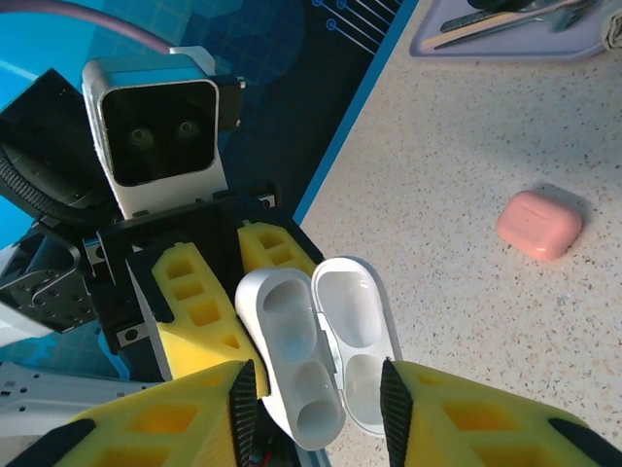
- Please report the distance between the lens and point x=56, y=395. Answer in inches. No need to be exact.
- I'd say 16 inches.
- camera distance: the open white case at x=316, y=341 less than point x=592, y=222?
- yes
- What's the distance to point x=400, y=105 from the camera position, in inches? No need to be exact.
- The depth is 21 inches.
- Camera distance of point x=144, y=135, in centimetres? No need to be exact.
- Estimated at 14 centimetres.
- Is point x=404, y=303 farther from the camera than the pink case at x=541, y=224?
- yes
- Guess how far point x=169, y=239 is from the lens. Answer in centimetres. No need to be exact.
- That's 15 centimetres.
